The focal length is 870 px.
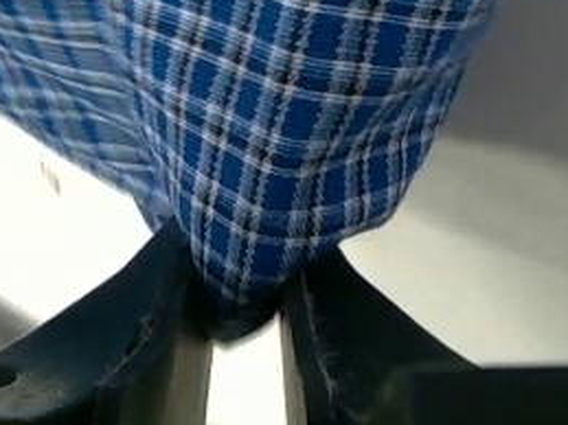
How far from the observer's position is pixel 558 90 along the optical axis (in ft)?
0.47

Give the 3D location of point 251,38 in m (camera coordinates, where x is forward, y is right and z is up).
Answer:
(0.102, -0.004, 0.021)

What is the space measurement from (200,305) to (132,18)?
39 mm

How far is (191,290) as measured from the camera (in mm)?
109

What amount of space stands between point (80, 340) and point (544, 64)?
92mm

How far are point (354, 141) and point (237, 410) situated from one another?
0.557 ft

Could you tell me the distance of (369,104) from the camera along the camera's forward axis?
0.343 feet

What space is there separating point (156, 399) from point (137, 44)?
2.00 inches

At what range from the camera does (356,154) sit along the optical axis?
110 millimetres

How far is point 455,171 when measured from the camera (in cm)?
16.5

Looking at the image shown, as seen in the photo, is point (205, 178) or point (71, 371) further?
point (205, 178)

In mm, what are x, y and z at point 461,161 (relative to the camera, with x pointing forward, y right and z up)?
(163, 33, 10)

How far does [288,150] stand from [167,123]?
0.061 ft

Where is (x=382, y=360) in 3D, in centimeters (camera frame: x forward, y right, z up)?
(7.9, 0.9, -1.3)

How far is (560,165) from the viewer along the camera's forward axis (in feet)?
0.49

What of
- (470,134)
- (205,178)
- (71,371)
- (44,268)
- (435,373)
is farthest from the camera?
(44,268)

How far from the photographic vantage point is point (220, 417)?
10.66 inches

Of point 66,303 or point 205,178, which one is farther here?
point 66,303

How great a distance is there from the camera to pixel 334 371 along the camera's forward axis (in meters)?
0.08

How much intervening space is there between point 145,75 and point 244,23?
0.060 feet

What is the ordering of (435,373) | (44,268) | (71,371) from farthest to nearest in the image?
1. (44,268)
2. (71,371)
3. (435,373)

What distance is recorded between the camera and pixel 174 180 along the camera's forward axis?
0.383 ft

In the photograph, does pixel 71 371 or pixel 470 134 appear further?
pixel 470 134
